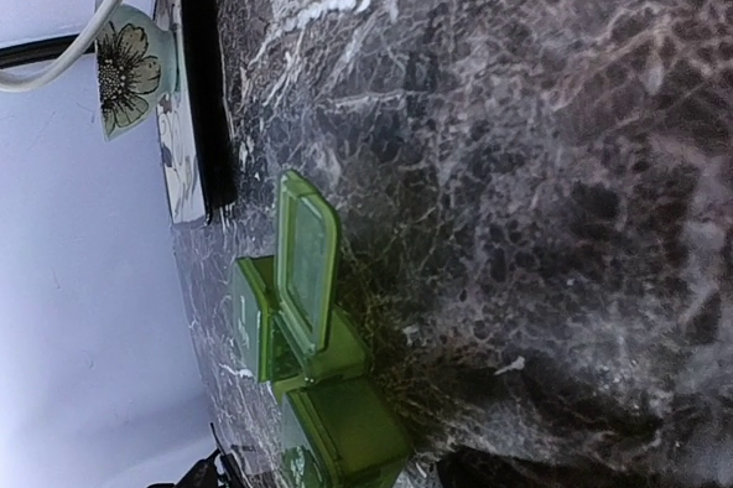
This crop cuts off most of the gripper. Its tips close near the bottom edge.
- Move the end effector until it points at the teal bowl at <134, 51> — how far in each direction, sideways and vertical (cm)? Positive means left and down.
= (+13.6, -11.5)
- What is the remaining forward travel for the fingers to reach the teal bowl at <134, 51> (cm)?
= 23.0
